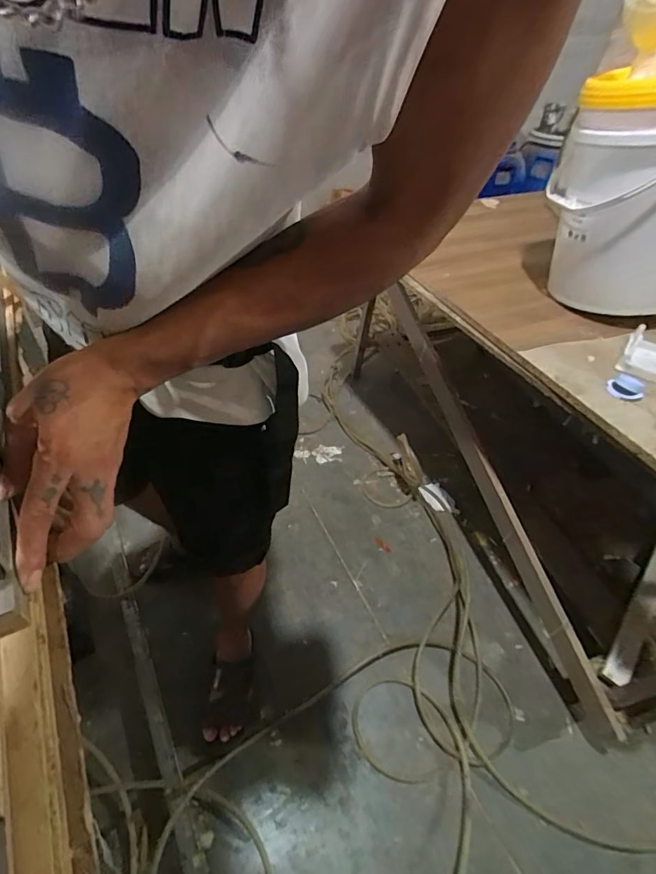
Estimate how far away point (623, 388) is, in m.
0.71
